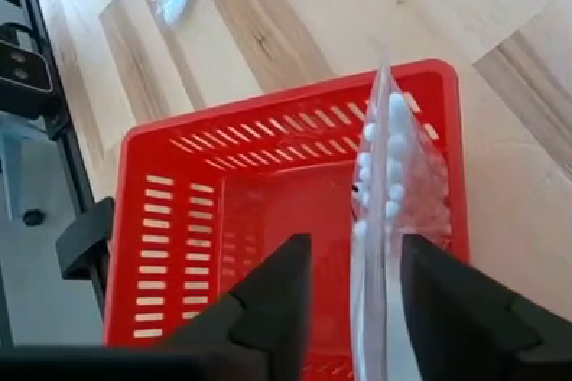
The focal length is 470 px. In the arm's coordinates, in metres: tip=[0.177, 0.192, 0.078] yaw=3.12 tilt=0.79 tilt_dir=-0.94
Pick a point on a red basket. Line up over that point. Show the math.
Red basket: at (236, 169)
Where the gripper would land: (459, 266)
Error right in the picture ~ -0.108 m
Error up in the picture ~ 0.052 m
Picture right, in the arm's axes = (cos(yaw), sin(yaw)) = (cos(3.12), sin(3.12)) = (-1.000, 0.022)
Picture up, in the arm's axes = (-sin(yaw), cos(yaw)) = (-0.022, -1.000)
Move = error right * picture right + error up * picture up = -0.108 * (-1.000, 0.022) + 0.052 * (-0.022, -1.000) = (0.107, -0.054) m
Goal = tip + move = (0.177, 0.192) + (0.107, -0.054) = (0.284, 0.138) m
Distance to move = sqrt(0.107**2 + (-0.054)**2) = 0.120 m
Already lined up (within 0.02 m)? 0.120 >= 0.02, so no
